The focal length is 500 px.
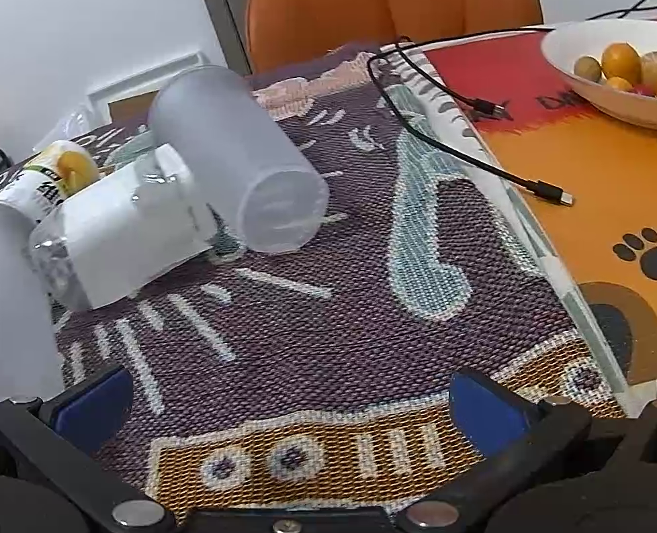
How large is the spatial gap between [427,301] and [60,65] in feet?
5.901

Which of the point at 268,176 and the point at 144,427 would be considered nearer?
the point at 144,427

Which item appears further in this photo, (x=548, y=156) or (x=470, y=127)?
(x=470, y=127)

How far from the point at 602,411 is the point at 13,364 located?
9.32 inches

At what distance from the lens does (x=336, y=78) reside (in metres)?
0.462

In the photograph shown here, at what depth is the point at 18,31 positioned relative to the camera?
4.599 ft

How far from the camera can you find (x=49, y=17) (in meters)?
1.401

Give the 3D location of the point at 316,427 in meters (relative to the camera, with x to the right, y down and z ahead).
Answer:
(-0.004, 0.062, 0.186)

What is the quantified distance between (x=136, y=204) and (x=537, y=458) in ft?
0.763

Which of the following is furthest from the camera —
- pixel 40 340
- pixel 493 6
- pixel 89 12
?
pixel 89 12

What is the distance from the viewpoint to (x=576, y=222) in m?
0.254

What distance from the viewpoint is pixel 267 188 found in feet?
0.821

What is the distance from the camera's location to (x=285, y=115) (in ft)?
1.411

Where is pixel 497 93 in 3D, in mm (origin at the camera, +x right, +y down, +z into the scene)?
(145, -144, 389)

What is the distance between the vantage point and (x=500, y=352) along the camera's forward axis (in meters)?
0.189

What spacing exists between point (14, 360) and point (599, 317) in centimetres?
26.5

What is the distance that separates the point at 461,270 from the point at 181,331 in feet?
0.471

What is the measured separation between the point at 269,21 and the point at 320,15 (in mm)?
82

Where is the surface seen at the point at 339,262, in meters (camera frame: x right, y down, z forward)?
(0.006, -0.002, 0.265)

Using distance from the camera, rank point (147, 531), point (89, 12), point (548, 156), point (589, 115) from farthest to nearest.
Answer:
point (89, 12) → point (589, 115) → point (548, 156) → point (147, 531)

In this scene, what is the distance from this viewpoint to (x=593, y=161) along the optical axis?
0.293 m

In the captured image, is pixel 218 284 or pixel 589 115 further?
pixel 589 115

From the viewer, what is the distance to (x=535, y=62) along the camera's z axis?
426 mm
